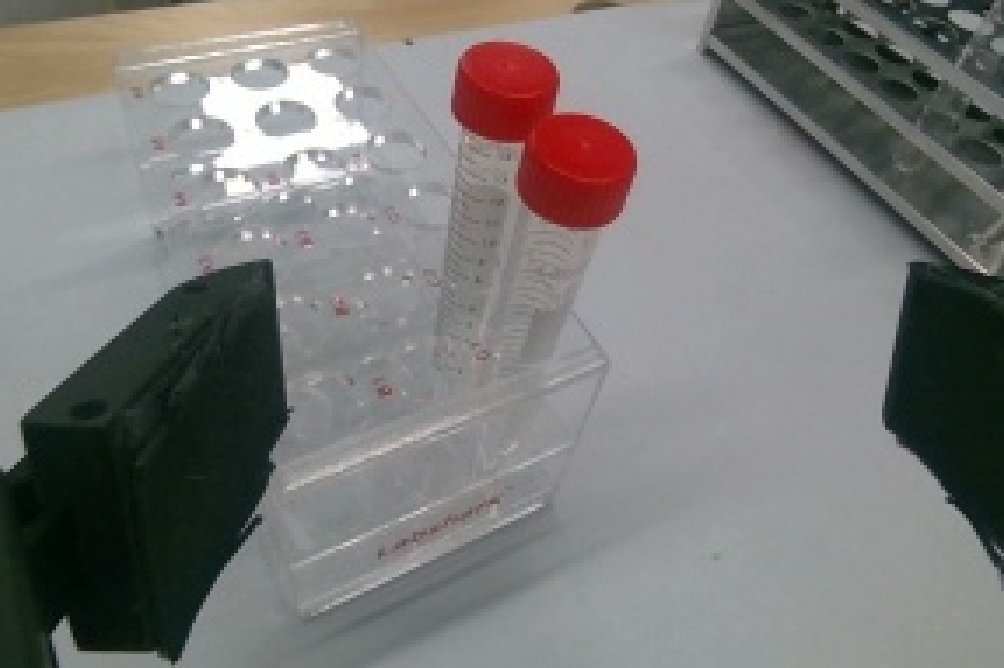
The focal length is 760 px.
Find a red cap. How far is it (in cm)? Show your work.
Pixel: (505, 96)
Edge pixels: (455, 79), (553, 103)
Span in the image = sqrt((553 - 455)^2 + (103 - 79)^2) = 101 px
Actual span ≈ 2.0 cm
Distance from the camera = focal length * actual span / span in the image = 760 * 2.0 / 101 = 15.0 cm
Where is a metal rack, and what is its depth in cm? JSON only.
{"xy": [848, 8], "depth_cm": 33.5}
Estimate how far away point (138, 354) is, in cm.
7.2
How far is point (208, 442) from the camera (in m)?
0.076
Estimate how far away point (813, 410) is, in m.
0.266
